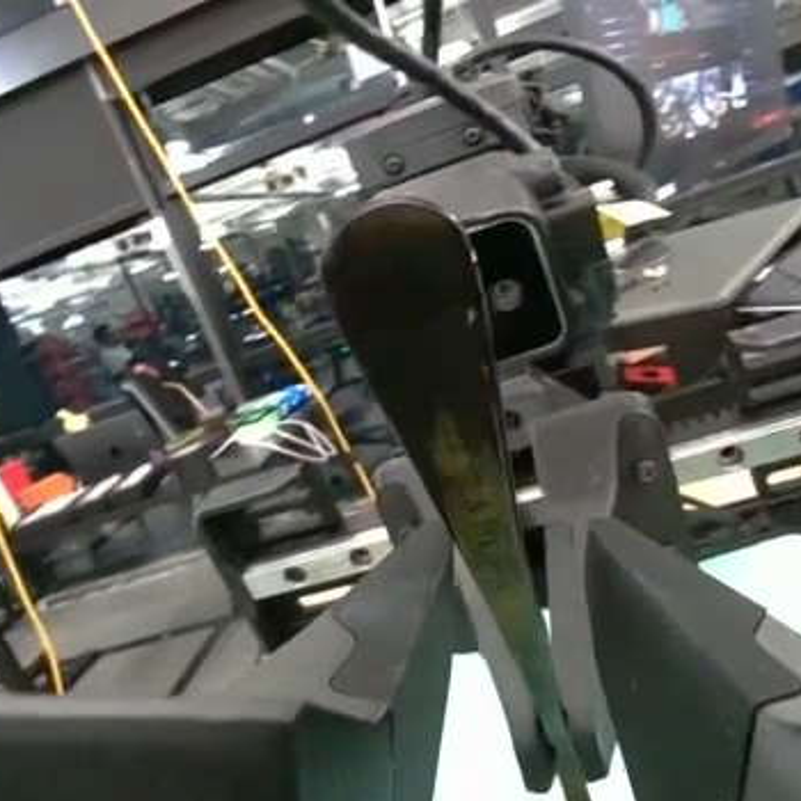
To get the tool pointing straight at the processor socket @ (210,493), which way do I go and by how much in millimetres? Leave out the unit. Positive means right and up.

Not in the image

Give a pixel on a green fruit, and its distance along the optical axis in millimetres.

Not found

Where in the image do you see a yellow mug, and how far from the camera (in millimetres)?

Not in this picture

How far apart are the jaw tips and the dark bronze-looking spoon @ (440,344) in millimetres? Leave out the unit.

38

